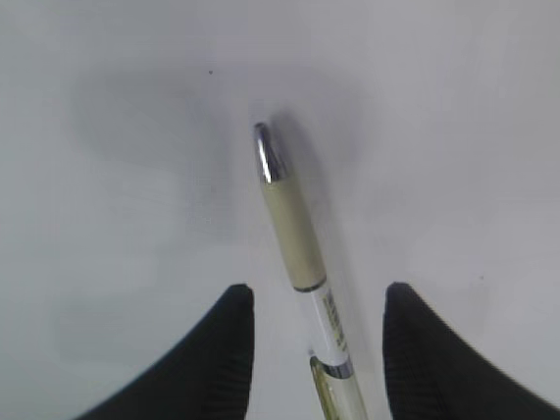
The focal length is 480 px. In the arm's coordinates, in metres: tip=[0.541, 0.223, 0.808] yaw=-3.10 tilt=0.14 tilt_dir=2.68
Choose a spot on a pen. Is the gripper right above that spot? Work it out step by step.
Pen: at (300, 266)
Going straight down, the gripper lands at: (306, 251)
Error right in the image ≈ -0.002 m
Error up in the image ≈ -0.005 m
Image right, in the arm's axes = (cos(yaw), sin(yaw)) = (cos(-3.10), sin(-3.10)) = (-0.999, -0.042)
Image up, in the arm's axes = (-sin(yaw), cos(yaw)) = (0.042, -0.999)
Move = error right · image right + error up · image up = -0.002 · (-0.999, -0.042) + (-0.005) · (0.042, -0.999) = (0.002, 0.005) m
Goal = tip + move = (0.541, 0.223) + (0.002, 0.005) = (0.543, 0.228) m
Distance to move = √(0.002² + 0.005²) = 0.005 m
Lined up (within 0.02 m)? 0.005 < 0.02, so yes
